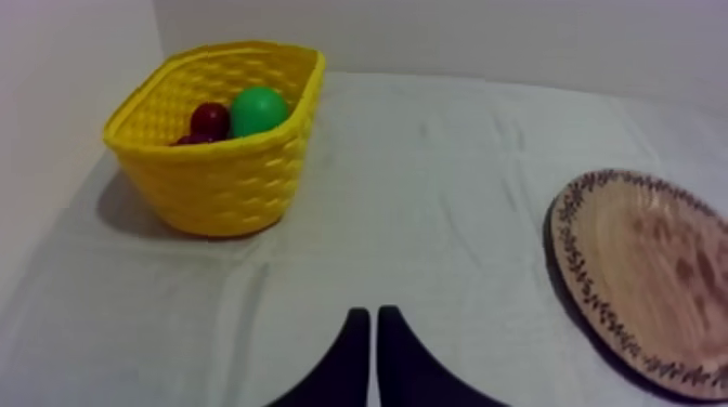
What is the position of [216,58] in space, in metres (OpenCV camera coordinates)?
(-0.176, -0.177, 0.456)

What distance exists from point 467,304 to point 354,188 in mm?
176

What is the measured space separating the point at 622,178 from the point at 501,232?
0.20 meters

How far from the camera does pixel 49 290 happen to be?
33.4cm

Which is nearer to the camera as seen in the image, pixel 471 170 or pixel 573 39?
pixel 471 170

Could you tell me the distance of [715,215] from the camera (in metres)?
0.38

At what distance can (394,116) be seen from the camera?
1.788ft

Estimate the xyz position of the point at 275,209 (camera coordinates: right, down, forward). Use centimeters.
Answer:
(-8.1, 0.2, 38.0)

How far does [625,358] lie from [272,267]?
1.010 ft

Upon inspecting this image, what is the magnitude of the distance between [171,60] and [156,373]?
0.35 meters

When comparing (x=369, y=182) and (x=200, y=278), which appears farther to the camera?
(x=369, y=182)

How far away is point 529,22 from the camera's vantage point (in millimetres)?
572

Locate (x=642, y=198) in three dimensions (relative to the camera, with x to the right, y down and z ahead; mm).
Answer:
(324, -10, 408)

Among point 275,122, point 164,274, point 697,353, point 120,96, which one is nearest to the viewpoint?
point 697,353

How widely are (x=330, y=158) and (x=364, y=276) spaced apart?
0.18 m

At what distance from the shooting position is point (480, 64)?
62.6cm

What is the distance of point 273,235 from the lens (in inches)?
15.49

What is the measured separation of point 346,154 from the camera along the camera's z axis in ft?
1.59

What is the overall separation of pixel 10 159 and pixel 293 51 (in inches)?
13.42

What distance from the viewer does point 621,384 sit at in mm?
256

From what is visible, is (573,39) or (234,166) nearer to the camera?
(234,166)

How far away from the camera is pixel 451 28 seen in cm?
59.6

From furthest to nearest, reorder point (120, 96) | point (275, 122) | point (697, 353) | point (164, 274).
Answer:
point (120, 96)
point (275, 122)
point (164, 274)
point (697, 353)
